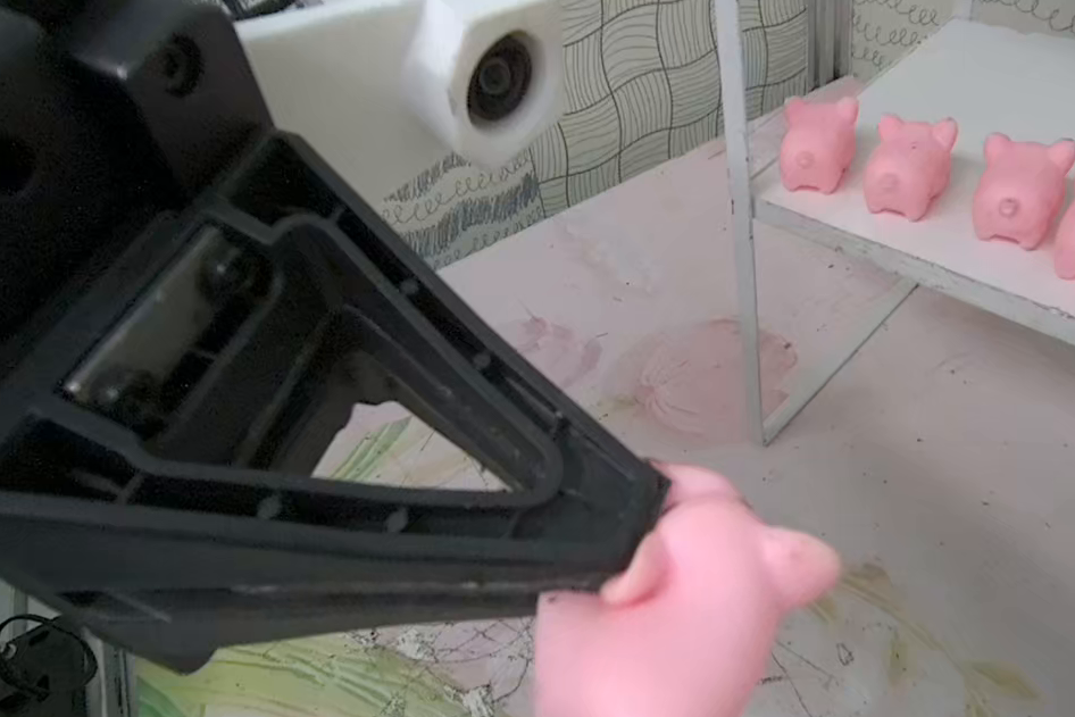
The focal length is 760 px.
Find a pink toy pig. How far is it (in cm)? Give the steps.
Position in the image: (649, 653)
Opposite edges: (562, 593), (744, 705)
Span in pixels = √((744 - 562)² + (705 - 593)²) = 214 px
Physical span ≈ 2.7 cm
Distance = focal length × physical span / span in pixels = 760 × 2.7 / 214 = 9.6 cm
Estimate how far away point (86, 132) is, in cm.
9.8
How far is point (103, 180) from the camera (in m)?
0.10
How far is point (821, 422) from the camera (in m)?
0.47
